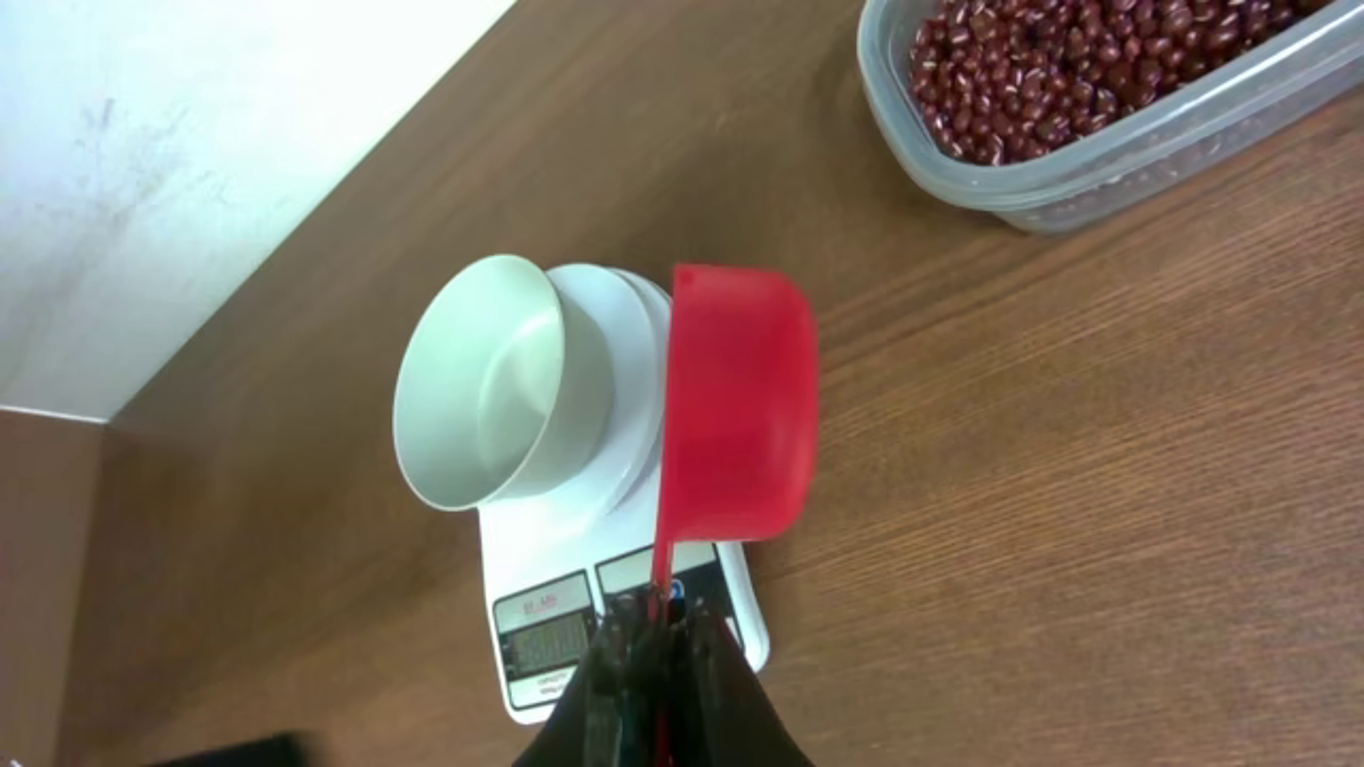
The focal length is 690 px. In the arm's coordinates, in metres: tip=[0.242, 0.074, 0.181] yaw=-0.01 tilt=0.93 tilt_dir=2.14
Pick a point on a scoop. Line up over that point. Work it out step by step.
Scoop: at (740, 401)
Where the gripper would land: (1000, 615)
Gap right in the picture ~ 0.011 m, ignoring height (the point only appears left of the landing spot because of the viewpoint)
Gap up in the picture ~ 0.032 m
Picture right, in the arm's axes = (cos(yaw), sin(yaw)) = (cos(-0.01), sin(-0.01)) = (1.000, -0.010)
Picture up, in the arm's axes = (-sin(yaw), cos(yaw)) = (0.010, 1.000)
Move = gap right * picture right + gap up * picture up = 0.011 * (1.000, -0.010) + 0.032 * (0.010, 1.000) = (0.011, 0.032) m
Target = tip + move = (0.242, 0.074) + (0.011, 0.032) = (0.253, 0.106) m
Length of the move = sqrt(0.011**2 + 0.032**2) = 0.034 m
Lined up to begin with (within 0.02 m)? 0.034 >= 0.02, so no
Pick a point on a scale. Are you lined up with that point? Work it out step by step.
Scale: at (565, 535)
Where the gripper would land: (1000, 615)
Gap right in the picture ~ -0.188 m
Gap up in the picture ~ 0.034 m
Picture right, in the arm's axes = (cos(yaw), sin(yaw)) = (cos(-0.01), sin(-0.01)) = (1.000, -0.010)
Picture up, in the arm's axes = (-sin(yaw), cos(yaw)) = (0.010, 1.000)
Move = gap right * picture right + gap up * picture up = -0.188 * (1.000, -0.010) + 0.034 * (0.010, 1.000) = (-0.188, 0.036) m
Target = tip + move = (0.242, 0.074) + (-0.188, 0.036) = (0.054, 0.110) m
Length of the move = sqrt((-0.188)**2 + 0.036**2) = 0.191 m
Lined up (within 0.02 m)? 0.191 >= 0.02, so no
